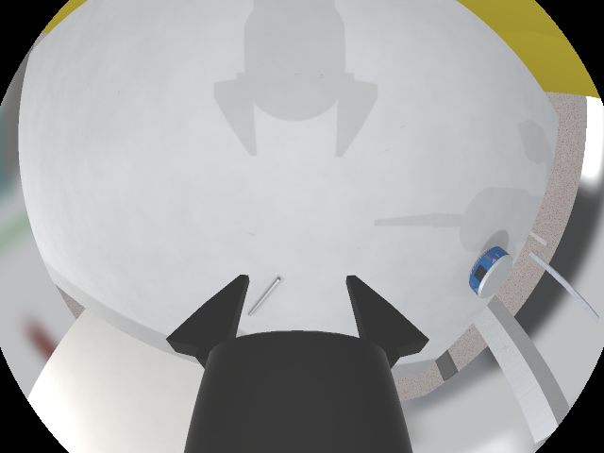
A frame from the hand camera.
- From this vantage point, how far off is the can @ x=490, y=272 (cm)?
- 19.5 cm
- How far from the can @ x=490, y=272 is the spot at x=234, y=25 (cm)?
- 42.3 cm
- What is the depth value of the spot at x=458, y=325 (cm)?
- 30.0 cm
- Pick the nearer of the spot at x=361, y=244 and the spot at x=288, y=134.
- the spot at x=288, y=134
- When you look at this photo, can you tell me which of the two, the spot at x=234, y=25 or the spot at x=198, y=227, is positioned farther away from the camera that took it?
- the spot at x=198, y=227
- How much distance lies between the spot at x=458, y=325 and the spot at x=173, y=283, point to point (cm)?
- 52.8 cm
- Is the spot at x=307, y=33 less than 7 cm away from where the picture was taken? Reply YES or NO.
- NO
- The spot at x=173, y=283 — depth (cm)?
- 23.6 cm
